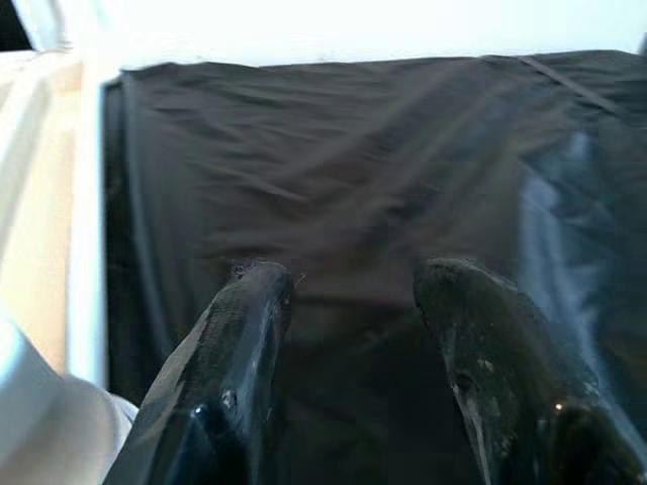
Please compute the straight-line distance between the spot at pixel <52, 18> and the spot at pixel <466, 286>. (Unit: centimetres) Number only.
60.7

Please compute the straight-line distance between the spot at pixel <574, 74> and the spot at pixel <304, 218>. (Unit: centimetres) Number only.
44.2

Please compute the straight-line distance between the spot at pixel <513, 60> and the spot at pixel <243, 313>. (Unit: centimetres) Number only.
59.0

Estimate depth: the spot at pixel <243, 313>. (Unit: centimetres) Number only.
7.0

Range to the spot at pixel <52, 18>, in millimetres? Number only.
492

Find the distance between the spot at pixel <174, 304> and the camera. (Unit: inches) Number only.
8.3

